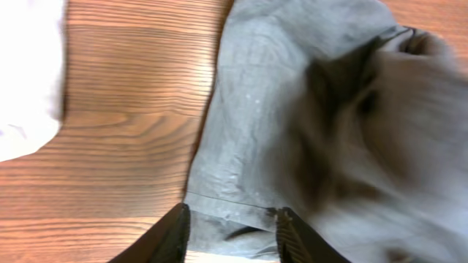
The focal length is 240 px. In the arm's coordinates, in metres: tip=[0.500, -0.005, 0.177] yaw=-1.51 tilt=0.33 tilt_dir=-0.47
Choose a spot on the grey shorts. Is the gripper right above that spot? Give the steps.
Grey shorts: pixel (292, 96)
Going straight down, the gripper lands at: (207, 134)
Gap right in the picture ≈ 0.102 m
Gap up in the picture ≈ 0.044 m
Picture right, in the arm's axes = (cos(yaw), sin(yaw)) = (cos(-1.51), sin(-1.51)) = (0.061, -0.998)
Picture up, in the arm's axes = (-sin(yaw), cos(yaw)) = (0.998, 0.061)
Move = gap right · picture right + gap up · picture up = 0.102 · (0.061, -0.998) + 0.044 · (0.998, 0.061) = (0.050, -0.099) m
Target = tip + move = (0.500, -0.005) + (0.050, -0.099) = (0.550, -0.104) m
Distance to move = √(0.050² + (-0.099)²) = 0.111 m
Lined up (within 0.02 m)? 0.111 ≥ 0.02, so no
